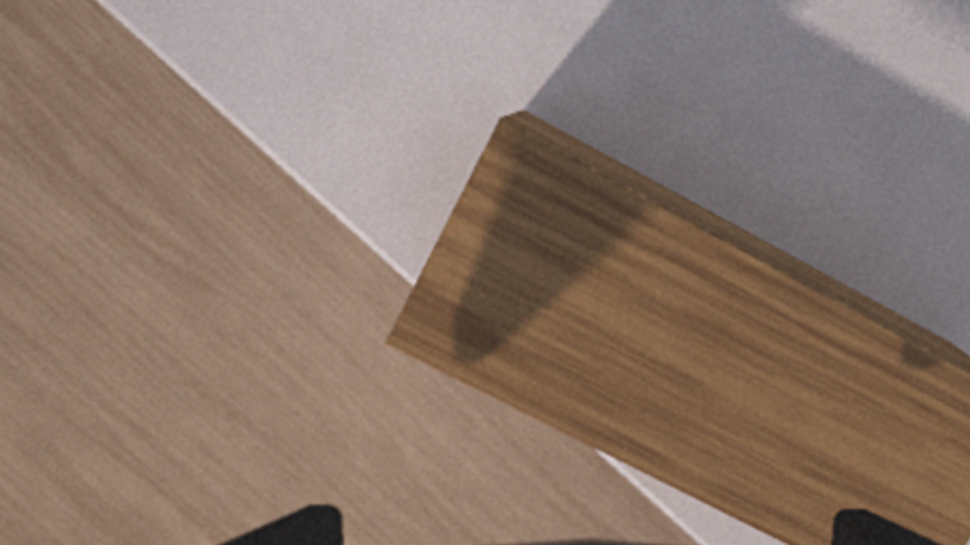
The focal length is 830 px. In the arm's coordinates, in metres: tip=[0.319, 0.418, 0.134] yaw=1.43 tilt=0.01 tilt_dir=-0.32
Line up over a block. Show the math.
Block: at (703, 351)
Where the gripper would land: (591, 368)
Offset right in the image ≈ 0.019 m
Offset up in the image ≈ 0.019 m
Image right, in the arm's axes = (cos(yaw), sin(yaw)) = (cos(1.43), sin(1.43)) = (0.140, 0.990)
Image up, in the arm's axes = (-sin(yaw), cos(yaw)) = (-0.990, 0.140)
Move = offset right × image right + offset up × image up = 0.019 × (0.140, 0.990) + 0.019 × (-0.990, 0.140) = (-0.016, 0.021) m
New position = tip + move = (0.319, 0.418) + (-0.016, 0.021) = (0.303, 0.439) m
Distance to move = √((-0.016)² + 0.021²) = 0.026 m
Lined up before moving (within 0.02 m)? 0.026 ≥ 0.02, so no
